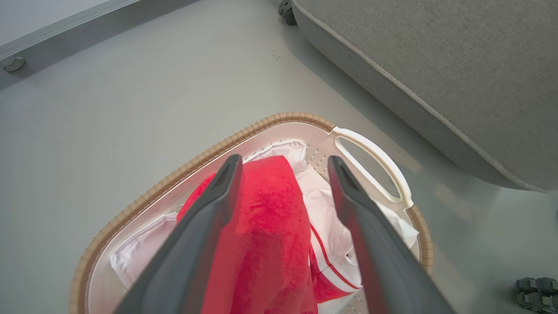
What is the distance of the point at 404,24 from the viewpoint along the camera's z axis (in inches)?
11.11

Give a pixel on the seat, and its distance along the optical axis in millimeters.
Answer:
[435,65], 283 millimeters

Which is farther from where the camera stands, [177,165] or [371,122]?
[371,122]

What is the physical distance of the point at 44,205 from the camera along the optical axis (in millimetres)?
314

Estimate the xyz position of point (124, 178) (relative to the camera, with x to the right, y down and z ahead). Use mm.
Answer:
(-255, 46, 347)

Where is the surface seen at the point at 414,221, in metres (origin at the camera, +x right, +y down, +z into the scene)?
(0.143, 0.075, 0.223)

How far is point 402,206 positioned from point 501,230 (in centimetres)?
34.9

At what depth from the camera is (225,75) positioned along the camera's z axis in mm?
453

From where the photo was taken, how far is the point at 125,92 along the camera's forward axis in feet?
1.336

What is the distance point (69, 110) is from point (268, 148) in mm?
394

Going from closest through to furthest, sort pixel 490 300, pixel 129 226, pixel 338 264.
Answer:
pixel 129 226 < pixel 338 264 < pixel 490 300

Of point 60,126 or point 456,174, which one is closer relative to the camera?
point 60,126

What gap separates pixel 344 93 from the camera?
47.6cm

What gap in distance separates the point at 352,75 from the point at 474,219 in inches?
14.19

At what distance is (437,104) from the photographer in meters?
0.312

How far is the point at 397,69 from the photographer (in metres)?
0.329

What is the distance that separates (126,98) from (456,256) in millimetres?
671

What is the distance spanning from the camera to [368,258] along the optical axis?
6.6cm

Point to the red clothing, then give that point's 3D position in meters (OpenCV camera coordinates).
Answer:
(265, 227), at (-0.008, 0.048, 0.133)
